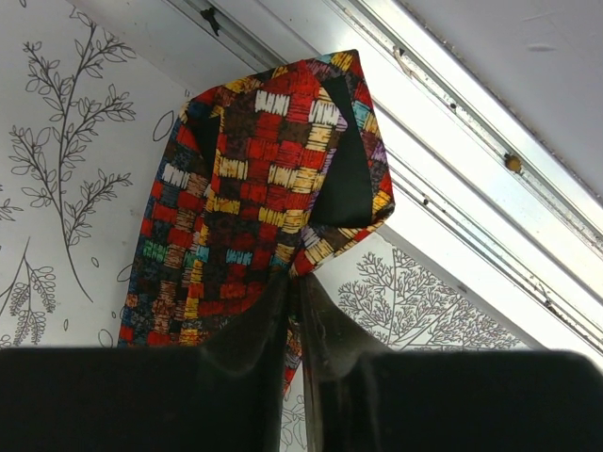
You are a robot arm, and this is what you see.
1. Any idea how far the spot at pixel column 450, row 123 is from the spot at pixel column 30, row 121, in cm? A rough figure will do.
14 cm
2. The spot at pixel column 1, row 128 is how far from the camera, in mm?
127 mm, roughly.
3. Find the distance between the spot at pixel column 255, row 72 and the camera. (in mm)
The camera is 127 mm from the spot at pixel column 255, row 72.
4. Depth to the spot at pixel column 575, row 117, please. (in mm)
Somewhere near 154 mm.
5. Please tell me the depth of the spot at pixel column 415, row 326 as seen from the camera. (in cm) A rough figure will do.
17 cm from the camera.
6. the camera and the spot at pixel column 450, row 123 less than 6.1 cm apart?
no
